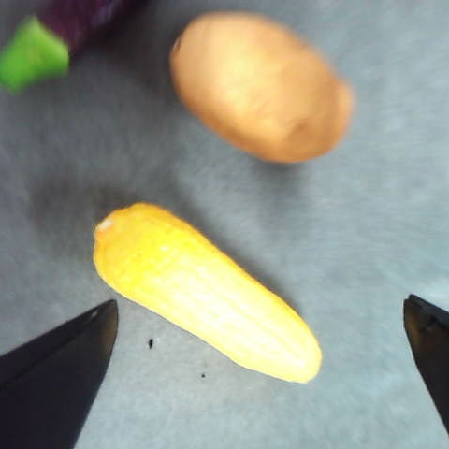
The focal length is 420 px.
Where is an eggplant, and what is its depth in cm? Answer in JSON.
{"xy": [49, 37], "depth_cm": 17.8}
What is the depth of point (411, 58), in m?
0.300
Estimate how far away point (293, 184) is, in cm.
25.6
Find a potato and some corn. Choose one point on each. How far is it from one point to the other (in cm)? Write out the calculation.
Potato: pixel (261, 85), depth ~ 18.5 cm
Corn: pixel (204, 291), depth ~ 18.6 cm
Gap in the image plane ~ 9.3 cm
Depth gap = 18.6 - 18.5 = 0.1 cm
Distance = sqrt(gap in the image plane**2 + depth gap**2) = sqrt(9.3**2 + 0.1**2) = 9.3 cm
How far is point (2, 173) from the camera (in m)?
0.191
